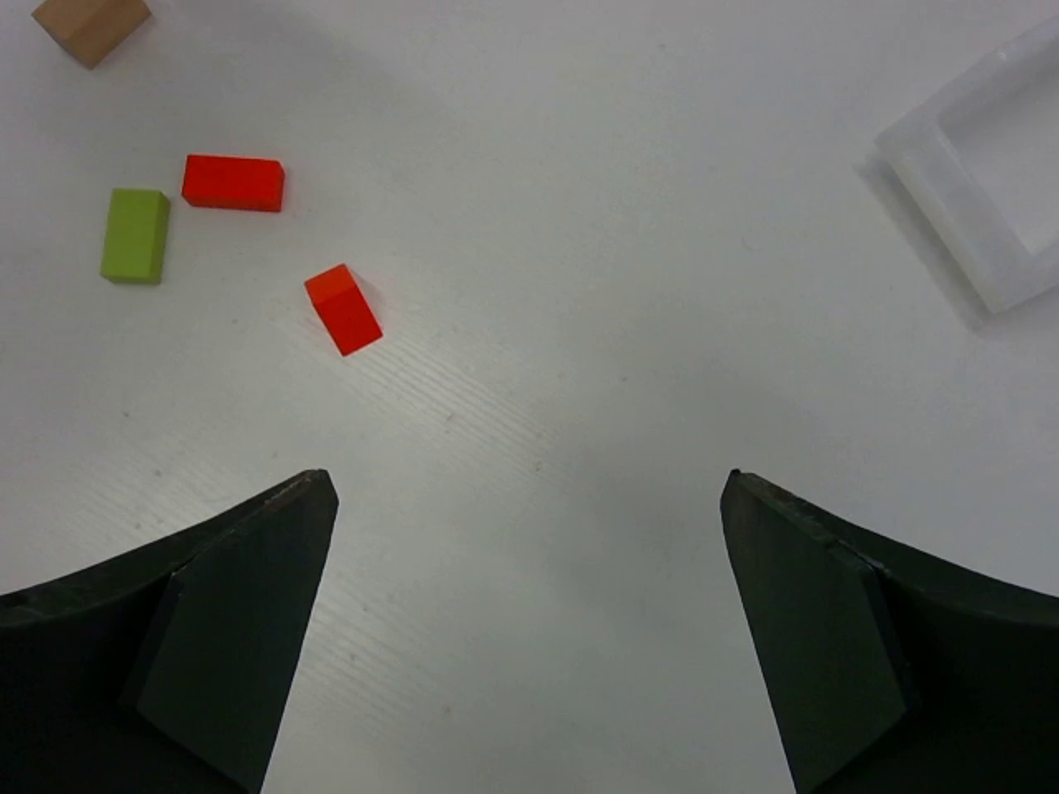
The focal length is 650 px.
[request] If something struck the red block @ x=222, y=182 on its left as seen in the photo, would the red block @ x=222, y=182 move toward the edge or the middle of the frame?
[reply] the middle
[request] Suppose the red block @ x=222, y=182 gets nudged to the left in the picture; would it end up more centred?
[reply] no
